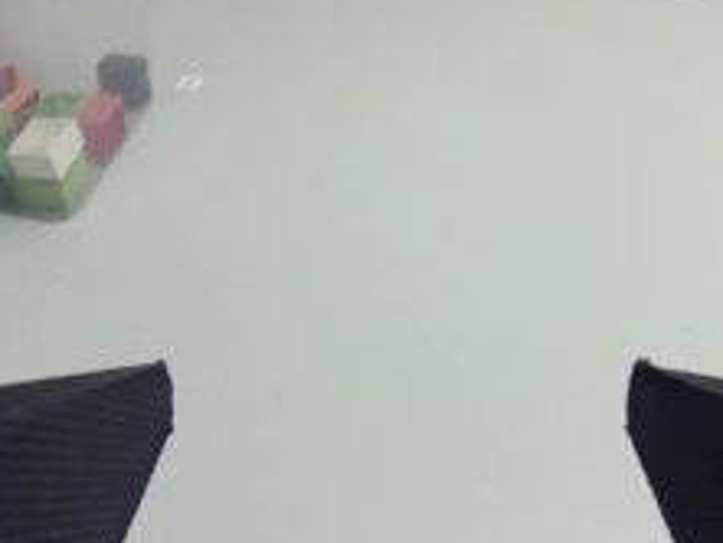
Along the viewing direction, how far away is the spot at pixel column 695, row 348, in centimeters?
That's 33.9 centimeters.
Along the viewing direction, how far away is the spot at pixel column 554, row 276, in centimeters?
It's 37.7 centimeters away.
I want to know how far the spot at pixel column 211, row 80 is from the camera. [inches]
It's roughly 20.5 inches from the lens.
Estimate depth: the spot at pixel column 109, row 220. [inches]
About 16.4 inches.
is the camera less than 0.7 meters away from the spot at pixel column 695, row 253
Yes.
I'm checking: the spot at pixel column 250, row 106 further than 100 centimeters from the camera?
No.
